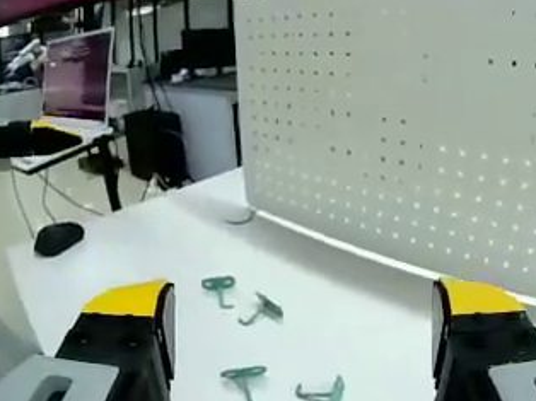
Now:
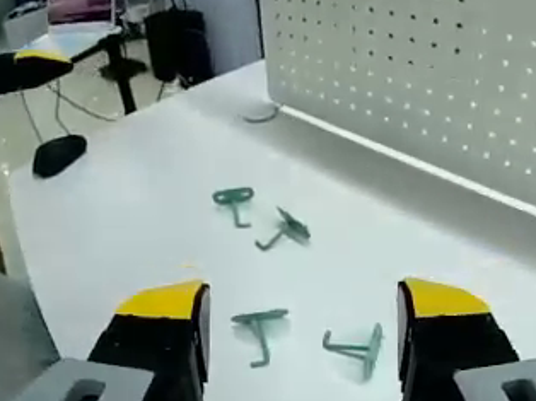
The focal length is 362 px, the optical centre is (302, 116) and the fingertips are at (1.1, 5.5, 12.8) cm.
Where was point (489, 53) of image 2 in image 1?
[447, 168]
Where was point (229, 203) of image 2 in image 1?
[215, 289]
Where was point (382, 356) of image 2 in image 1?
out of view
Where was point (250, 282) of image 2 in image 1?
[234, 348]
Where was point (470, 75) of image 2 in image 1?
[431, 186]
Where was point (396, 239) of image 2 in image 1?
[360, 317]
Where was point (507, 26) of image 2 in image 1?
[461, 144]
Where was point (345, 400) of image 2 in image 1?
out of view
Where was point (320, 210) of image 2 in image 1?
[293, 296]
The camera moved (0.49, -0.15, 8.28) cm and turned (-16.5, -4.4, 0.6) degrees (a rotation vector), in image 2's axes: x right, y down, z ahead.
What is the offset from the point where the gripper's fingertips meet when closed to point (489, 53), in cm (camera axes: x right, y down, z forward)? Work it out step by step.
In image 1: (447, 168)
Lens distortion: too large to triangulate
Estimated depth ≈ 30.4 cm
Right of the camera ≈ 17.5 cm
Down from the camera ≈ -5.9 cm
Offset = (right, down, depth) − fingertips = (17.5, -5.9, 30.4) − (1.1, 5.5, 12.8) = (16.4, -11.4, 17.6) cm
Between the fingers? no
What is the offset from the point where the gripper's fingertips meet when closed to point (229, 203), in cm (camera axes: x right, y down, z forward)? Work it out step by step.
In image 1: (215, 289)
Lens distortion: too large to triangulate
Estimated depth ≈ 37.7 cm
Right of the camera ≈ -7.9 cm
Down from the camera ≈ 9.5 cm
Offset = (right, down, depth) − fingertips = (-7.9, 9.5, 37.7) − (1.1, 5.5, 12.8) = (-9.0, 4.0, 24.9) cm
Between the fingers? no
